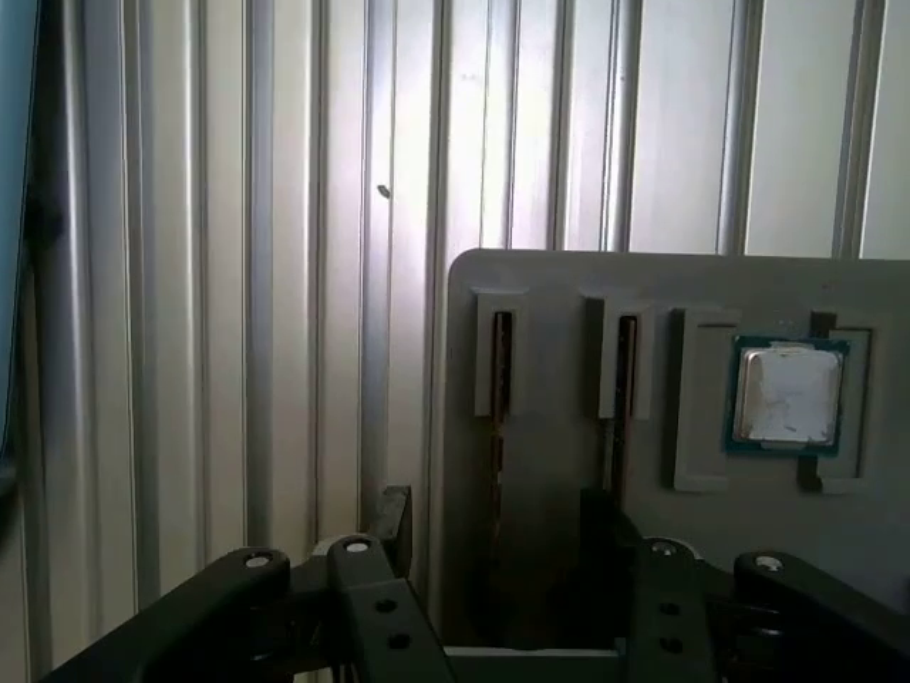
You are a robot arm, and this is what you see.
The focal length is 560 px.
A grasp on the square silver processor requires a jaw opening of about 3.2 centimeters.
